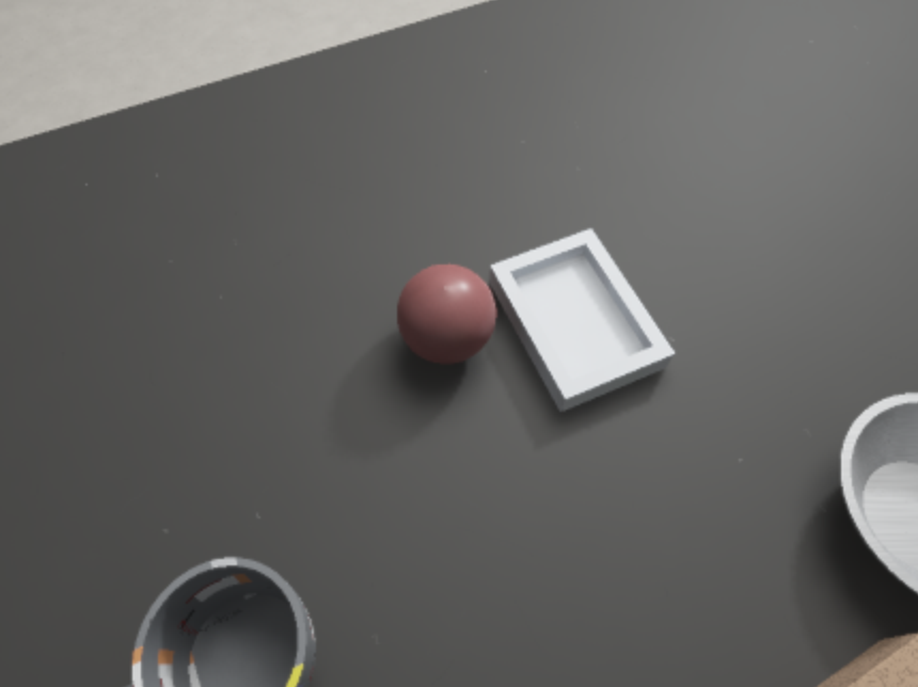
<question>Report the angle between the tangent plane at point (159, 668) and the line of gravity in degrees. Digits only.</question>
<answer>3</answer>
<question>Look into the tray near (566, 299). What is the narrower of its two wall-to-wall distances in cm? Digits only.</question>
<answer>5</answer>
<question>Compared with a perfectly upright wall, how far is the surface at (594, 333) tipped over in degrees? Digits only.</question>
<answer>90</answer>
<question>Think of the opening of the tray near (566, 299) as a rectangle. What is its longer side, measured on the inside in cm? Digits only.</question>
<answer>8</answer>
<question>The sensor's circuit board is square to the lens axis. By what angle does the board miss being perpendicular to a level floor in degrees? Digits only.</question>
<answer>63</answer>
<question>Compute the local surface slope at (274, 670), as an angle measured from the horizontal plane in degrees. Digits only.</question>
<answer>0</answer>
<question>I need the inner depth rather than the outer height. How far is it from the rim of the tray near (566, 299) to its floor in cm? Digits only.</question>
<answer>1</answer>
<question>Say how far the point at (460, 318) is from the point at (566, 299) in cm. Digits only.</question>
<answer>9</answer>
